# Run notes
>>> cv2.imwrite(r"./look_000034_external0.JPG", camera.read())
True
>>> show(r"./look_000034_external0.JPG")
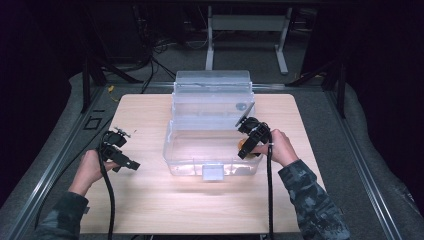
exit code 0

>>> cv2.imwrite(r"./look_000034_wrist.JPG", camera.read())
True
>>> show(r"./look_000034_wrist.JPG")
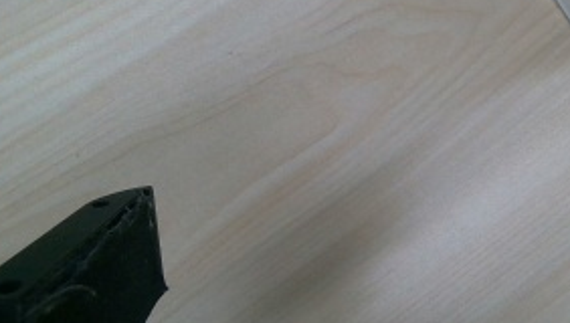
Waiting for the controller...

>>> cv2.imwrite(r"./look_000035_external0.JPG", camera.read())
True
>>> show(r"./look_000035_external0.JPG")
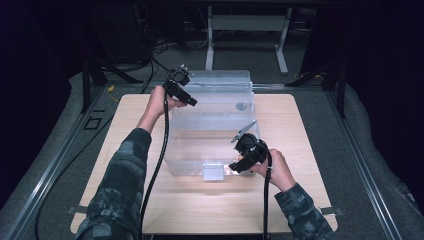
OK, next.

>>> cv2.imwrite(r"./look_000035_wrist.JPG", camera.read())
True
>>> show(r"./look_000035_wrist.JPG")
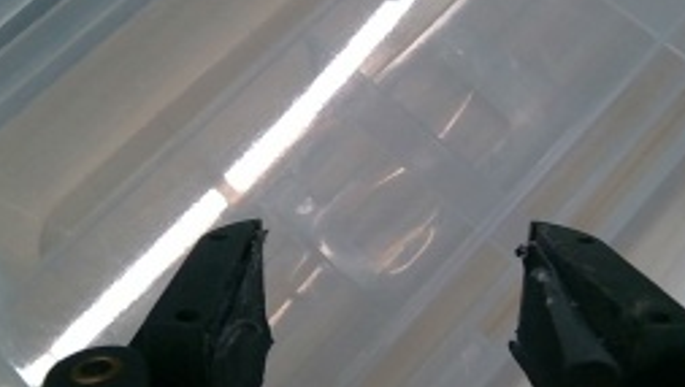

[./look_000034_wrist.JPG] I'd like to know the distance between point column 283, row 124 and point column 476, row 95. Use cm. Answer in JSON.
{"result_cm": 7.5}

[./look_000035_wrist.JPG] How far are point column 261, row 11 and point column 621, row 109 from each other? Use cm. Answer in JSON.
{"result_cm": 18.7}

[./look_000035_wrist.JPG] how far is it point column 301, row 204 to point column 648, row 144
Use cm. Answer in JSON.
{"result_cm": 16.8}

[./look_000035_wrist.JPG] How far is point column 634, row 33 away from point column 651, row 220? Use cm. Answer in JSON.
{"result_cm": 10.0}

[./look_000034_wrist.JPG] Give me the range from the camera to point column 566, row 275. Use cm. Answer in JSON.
{"result_cm": 15.9}

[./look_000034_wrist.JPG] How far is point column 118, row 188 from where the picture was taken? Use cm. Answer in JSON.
{"result_cm": 16.2}

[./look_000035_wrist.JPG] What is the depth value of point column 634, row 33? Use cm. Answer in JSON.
{"result_cm": 30.4}

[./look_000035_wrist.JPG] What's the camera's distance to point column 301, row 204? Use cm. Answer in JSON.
{"result_cm": 27.4}

